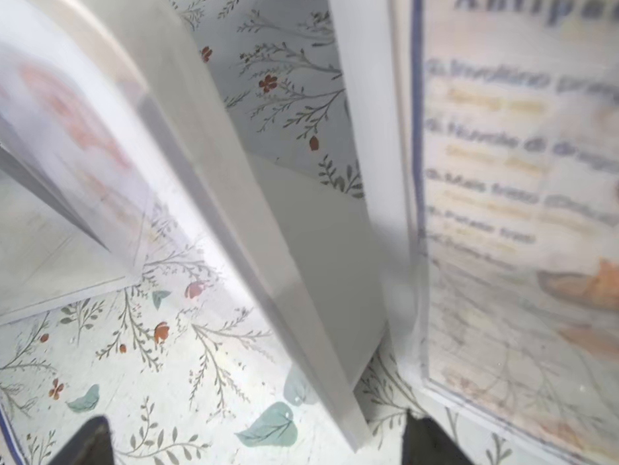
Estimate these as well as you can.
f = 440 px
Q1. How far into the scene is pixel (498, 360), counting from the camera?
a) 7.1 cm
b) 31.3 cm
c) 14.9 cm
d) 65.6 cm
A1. c) 14.9 cm

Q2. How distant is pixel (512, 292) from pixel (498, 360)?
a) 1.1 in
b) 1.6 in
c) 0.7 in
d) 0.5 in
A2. b) 1.6 in

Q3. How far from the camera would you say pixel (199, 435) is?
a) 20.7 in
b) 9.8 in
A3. b) 9.8 in

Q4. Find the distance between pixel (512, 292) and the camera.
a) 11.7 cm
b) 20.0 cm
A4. a) 11.7 cm

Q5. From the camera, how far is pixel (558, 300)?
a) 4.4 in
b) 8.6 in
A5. a) 4.4 in

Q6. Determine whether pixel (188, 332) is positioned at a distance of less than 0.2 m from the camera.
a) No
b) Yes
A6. a) No

